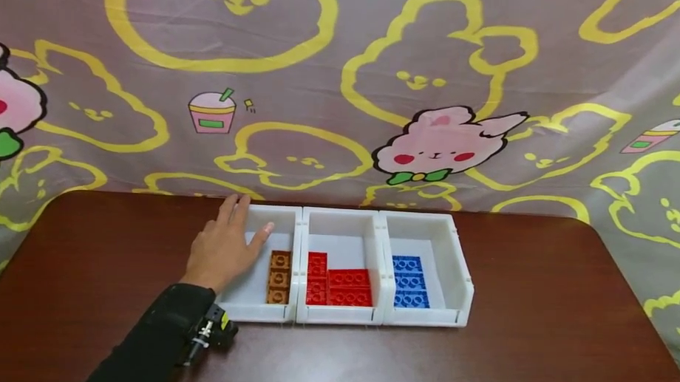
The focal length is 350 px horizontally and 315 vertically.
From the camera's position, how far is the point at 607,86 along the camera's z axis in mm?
433

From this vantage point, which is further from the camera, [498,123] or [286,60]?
[498,123]

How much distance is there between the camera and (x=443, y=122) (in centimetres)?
46.2

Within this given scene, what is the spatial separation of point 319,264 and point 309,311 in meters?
0.091

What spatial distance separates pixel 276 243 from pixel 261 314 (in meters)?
0.139

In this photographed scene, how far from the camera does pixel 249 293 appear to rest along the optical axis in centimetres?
51.3

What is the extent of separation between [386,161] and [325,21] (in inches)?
10.05

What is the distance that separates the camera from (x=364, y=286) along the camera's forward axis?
1.790 feet

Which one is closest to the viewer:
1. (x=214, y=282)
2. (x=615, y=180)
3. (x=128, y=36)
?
(x=128, y=36)

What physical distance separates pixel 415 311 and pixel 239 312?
24.6 cm

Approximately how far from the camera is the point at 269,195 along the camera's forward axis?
2.064 feet

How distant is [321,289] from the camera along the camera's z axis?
0.522 m

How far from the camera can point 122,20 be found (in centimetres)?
31.3

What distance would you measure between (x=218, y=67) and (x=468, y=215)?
54.1cm

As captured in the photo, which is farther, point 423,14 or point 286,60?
point 286,60

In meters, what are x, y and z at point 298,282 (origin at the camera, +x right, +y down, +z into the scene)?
(-0.055, 0.135, 0.469)

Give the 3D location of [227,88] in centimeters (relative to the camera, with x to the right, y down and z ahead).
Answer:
(-13.0, -13.1, 40.4)

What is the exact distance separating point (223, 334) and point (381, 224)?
277mm

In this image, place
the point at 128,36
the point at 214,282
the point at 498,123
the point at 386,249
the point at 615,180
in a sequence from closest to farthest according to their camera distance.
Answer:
the point at 128,36 → the point at 214,282 → the point at 498,123 → the point at 386,249 → the point at 615,180

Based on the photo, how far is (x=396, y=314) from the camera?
497mm

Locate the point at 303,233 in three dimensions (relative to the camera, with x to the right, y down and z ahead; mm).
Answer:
(-53, 70, 520)

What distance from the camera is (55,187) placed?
22.64 inches
